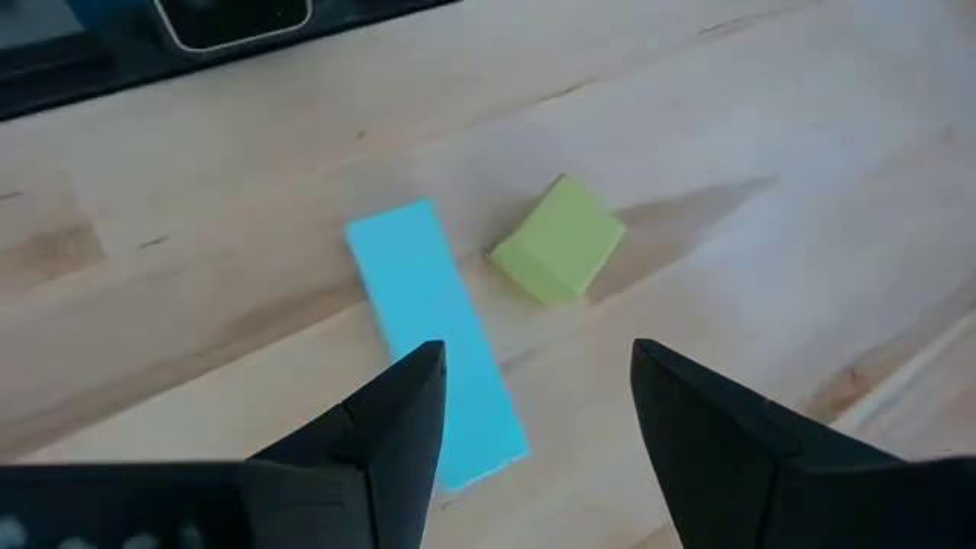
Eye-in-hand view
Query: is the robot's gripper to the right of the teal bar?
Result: yes
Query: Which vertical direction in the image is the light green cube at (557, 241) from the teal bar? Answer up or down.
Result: up
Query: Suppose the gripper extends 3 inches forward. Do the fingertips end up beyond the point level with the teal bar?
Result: yes
